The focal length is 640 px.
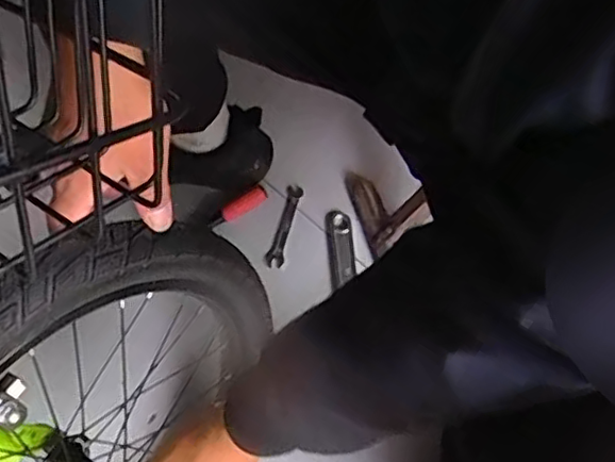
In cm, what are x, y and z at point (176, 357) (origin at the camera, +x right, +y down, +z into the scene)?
(-12.1, 11.6, 59.0)

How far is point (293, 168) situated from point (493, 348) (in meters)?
0.61

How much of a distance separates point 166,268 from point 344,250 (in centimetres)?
39.9

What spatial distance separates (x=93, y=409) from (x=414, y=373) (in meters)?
0.34

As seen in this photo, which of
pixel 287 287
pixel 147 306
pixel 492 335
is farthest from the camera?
pixel 287 287

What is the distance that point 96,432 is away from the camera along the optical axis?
1.864 feet

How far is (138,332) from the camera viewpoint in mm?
532

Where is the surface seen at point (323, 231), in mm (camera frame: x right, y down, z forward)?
(22, 1, 863)

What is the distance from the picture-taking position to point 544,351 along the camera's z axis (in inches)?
11.49

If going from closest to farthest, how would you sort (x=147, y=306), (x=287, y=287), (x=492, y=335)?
(x=492, y=335) → (x=147, y=306) → (x=287, y=287)

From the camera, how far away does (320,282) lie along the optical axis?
2.752 feet

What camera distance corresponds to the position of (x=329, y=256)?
0.85 metres

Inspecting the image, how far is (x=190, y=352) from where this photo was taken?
603 millimetres

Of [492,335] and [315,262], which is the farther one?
[315,262]

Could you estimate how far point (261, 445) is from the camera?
0.44 meters

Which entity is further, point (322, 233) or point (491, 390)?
point (322, 233)

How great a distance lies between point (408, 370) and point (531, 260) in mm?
88

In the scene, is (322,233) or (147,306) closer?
(147,306)

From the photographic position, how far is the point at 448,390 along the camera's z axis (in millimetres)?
329

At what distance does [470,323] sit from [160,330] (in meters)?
0.31

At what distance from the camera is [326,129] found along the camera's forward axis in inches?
35.23

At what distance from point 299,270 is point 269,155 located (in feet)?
0.53

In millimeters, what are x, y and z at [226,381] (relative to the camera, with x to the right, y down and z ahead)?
(-84, 155, 663)
